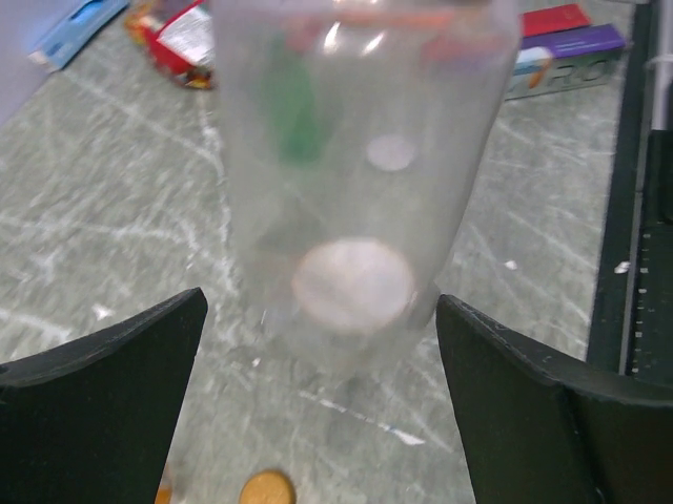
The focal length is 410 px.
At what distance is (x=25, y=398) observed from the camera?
0.216ft

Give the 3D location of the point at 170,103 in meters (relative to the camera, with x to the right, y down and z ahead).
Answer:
(-0.206, -0.190, 0.513)

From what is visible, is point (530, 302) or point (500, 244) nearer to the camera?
point (530, 302)

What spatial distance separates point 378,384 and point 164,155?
34.8 cm

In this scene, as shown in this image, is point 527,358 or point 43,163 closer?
point 527,358

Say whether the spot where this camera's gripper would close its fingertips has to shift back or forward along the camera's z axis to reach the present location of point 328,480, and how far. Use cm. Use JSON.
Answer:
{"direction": "forward", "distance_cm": 16.0}

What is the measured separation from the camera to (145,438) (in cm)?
10.7

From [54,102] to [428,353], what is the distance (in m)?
0.56

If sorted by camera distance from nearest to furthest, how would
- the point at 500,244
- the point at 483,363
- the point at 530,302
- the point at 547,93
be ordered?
1. the point at 483,363
2. the point at 530,302
3. the point at 500,244
4. the point at 547,93

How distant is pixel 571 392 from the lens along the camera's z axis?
0.213 ft

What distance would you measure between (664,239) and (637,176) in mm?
77

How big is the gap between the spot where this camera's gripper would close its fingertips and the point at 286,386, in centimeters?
21.8

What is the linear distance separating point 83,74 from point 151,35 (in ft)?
0.45

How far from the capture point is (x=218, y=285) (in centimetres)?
39.1

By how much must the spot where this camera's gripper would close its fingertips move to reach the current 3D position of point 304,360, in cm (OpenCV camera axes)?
(-2.0, 7.3, 20.4)

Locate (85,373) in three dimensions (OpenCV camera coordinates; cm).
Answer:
(-5.0, 2.4, 8.1)

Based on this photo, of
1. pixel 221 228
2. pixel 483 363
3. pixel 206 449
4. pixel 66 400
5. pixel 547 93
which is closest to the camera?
pixel 66 400

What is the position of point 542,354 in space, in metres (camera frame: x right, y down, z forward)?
(0.046, 0.022, 0.091)

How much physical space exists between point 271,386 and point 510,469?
0.28 m

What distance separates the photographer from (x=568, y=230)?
38.7 cm

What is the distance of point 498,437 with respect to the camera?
0.300 ft

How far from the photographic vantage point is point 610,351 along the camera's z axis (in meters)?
0.34

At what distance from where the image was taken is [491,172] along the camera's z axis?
424mm

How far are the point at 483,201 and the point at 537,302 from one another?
11.3 centimetres

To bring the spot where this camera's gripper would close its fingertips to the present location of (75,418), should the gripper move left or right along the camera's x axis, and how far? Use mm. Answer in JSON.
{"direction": "left", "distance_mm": 44}

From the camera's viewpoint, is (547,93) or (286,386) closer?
(286,386)

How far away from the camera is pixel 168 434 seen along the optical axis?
0.12 metres
